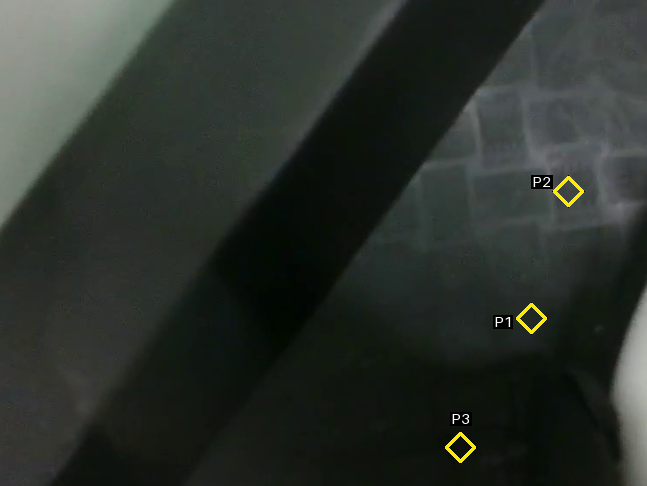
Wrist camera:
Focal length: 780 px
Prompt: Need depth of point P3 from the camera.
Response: Estimated at 13.2 centimetres.

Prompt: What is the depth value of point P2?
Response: Around 13.2 centimetres.

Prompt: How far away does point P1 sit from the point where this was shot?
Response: Approximately 13.2 centimetres.

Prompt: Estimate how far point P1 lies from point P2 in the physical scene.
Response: About 2.3 centimetres apart.

